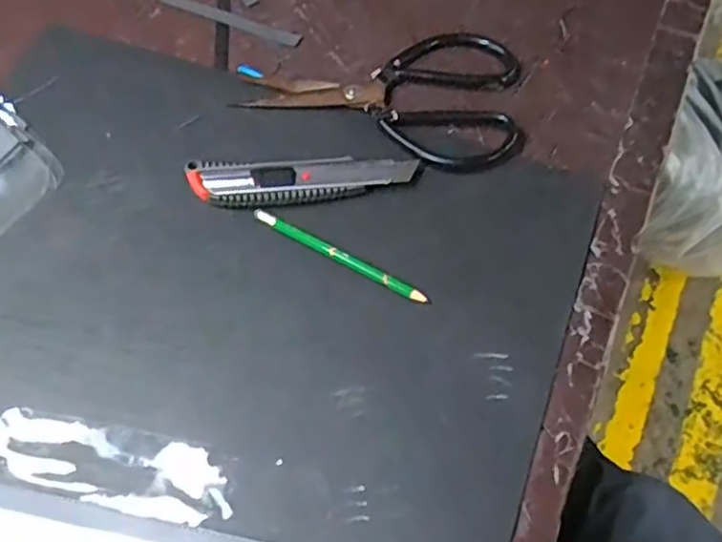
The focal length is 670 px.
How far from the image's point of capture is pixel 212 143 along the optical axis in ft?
1.654

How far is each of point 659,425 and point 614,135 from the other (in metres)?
0.843

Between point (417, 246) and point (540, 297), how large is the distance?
3.56 inches

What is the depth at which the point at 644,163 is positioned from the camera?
0.501 meters

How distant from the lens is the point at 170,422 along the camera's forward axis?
0.419 metres

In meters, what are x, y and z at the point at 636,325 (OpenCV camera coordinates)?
(0.527, 0.105, 1.273)

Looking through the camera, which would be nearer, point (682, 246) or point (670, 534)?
point (670, 534)

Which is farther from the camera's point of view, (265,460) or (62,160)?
(62,160)

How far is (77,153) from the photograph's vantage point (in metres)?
0.513

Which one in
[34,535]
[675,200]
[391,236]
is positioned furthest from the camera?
[675,200]

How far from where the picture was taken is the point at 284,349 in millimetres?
440

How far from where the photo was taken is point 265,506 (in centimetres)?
39.7

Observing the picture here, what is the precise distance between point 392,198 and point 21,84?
12.60 inches

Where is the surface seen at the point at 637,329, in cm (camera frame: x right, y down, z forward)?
(52.9, 11.2, 127.2)

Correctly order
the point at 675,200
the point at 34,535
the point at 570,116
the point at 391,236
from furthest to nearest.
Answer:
the point at 675,200, the point at 570,116, the point at 391,236, the point at 34,535

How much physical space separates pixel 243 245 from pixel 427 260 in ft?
0.430

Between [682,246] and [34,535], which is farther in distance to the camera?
[682,246]

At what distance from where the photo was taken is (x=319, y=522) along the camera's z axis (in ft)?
1.288

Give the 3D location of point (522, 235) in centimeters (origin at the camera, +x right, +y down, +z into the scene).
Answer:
(11.6, -2.6, 47.5)

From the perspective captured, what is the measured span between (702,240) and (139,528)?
1083mm

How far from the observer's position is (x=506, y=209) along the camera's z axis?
484mm

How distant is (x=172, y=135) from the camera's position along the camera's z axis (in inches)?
20.33

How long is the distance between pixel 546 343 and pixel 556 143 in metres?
0.165
